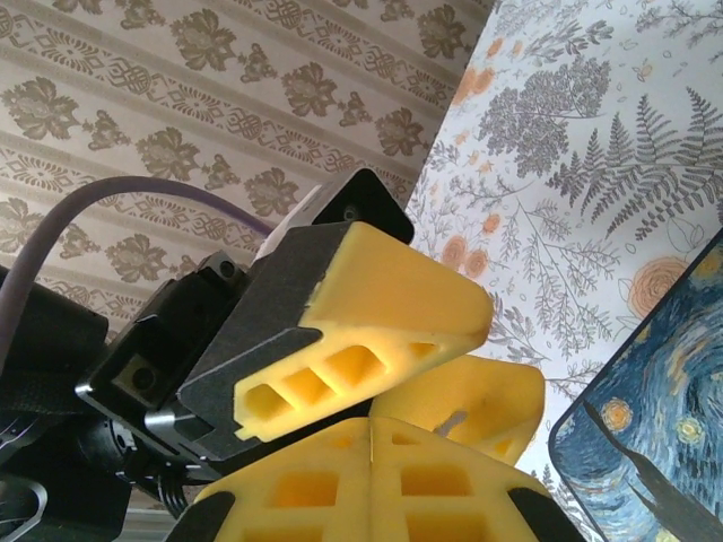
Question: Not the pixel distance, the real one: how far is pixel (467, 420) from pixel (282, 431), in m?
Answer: About 0.048 meters.

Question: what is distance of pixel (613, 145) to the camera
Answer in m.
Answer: 0.311 meters or so.

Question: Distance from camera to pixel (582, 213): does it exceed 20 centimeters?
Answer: Yep.

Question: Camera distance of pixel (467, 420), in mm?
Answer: Its depth is about 116 millimeters.

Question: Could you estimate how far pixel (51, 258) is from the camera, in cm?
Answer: It's roughly 53.9 centimeters from the lens.

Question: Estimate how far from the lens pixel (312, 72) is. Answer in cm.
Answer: Pixel (312, 72) sits about 56.3 centimeters away.

